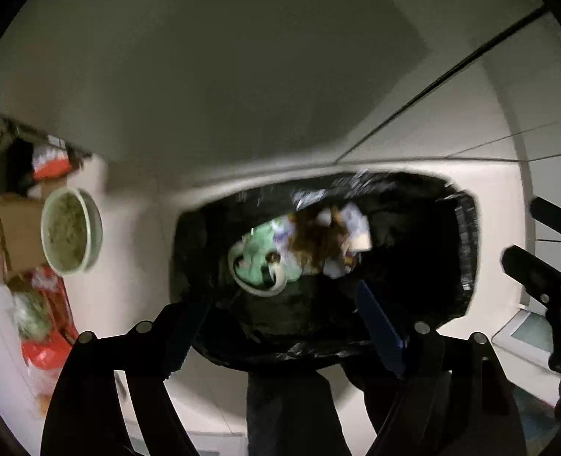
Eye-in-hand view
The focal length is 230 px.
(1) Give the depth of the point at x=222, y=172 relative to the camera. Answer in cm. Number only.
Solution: 48.7
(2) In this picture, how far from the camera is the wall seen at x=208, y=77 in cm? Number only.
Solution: 14.1
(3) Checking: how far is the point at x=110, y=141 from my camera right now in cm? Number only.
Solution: 19.1
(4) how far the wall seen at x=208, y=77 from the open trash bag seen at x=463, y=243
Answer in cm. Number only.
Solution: 36.8
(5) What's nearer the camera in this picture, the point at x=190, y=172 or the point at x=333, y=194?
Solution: point at x=333, y=194
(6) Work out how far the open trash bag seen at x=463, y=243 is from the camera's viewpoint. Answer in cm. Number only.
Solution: 25.1
